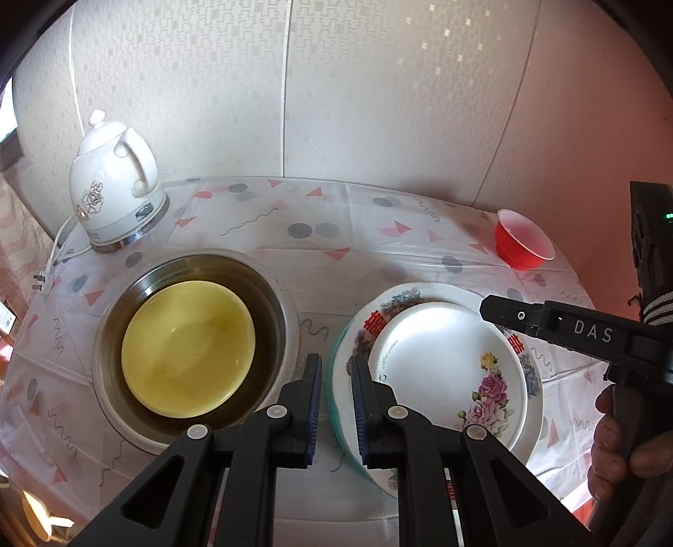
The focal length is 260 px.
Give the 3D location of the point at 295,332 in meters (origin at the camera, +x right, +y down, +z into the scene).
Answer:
(-0.027, 0.026, 0.175)

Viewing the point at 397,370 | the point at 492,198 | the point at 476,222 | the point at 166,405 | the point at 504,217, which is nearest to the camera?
the point at 166,405

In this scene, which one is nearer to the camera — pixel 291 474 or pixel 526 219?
pixel 291 474

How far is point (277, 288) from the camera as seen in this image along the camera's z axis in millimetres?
195

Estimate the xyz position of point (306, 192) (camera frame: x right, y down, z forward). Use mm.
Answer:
(-43, -157, 376)

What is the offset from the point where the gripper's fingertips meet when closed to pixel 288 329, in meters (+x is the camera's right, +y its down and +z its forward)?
(-0.032, -0.010, 0.045)

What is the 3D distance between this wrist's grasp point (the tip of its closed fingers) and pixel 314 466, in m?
0.100

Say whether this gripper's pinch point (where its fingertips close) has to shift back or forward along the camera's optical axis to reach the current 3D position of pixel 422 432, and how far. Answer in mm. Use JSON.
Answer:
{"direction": "back", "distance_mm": 64}

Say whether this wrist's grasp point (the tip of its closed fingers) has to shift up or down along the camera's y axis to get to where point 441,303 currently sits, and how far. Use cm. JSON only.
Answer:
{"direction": "up", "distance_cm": 2.6}

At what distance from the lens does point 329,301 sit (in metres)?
0.255

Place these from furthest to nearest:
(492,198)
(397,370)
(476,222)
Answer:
(492,198), (476,222), (397,370)

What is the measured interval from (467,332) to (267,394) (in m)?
0.186

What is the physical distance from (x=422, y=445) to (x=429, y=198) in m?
0.449

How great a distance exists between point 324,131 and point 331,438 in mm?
403

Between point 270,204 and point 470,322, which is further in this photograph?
point 270,204

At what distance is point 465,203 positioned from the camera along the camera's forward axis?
47.6 cm

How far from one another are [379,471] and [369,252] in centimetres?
23.6

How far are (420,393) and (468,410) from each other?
0.049 metres

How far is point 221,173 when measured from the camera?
1.251 ft

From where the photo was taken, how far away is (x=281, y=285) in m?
0.197

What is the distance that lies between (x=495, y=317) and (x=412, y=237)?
210mm

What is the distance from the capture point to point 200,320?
210 mm

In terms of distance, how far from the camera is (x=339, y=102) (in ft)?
1.016

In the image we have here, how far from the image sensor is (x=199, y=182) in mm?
370

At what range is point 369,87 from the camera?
0.950 feet

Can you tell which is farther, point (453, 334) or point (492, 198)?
point (492, 198)

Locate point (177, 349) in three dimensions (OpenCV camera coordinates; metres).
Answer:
(-0.142, 0.049, 0.198)
